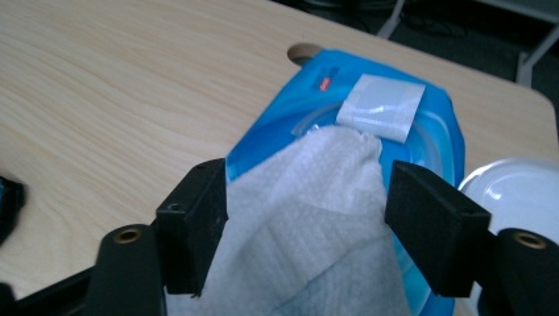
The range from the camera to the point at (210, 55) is thirty centimetres.
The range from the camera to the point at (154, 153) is twenty-two centimetres.
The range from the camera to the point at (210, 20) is thirty-four centimetres.
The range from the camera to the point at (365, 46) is thirty-three centimetres.
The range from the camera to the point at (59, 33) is thirty centimetres.
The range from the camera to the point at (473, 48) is one hundred sixty-two centimetres.
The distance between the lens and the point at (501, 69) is one hundred fifty-two centimetres.
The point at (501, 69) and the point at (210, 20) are one hundred seventy-seven centimetres apart.
